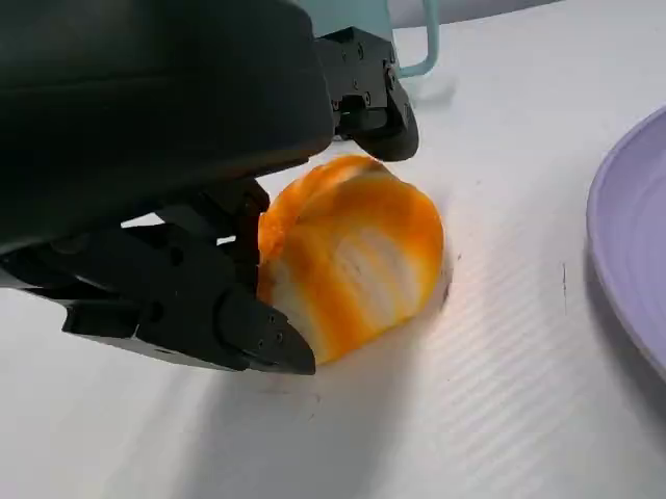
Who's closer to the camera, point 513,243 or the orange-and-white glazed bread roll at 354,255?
the orange-and-white glazed bread roll at 354,255

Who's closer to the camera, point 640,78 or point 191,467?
point 191,467

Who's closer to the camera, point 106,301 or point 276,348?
point 106,301

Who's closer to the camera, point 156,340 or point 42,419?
point 156,340

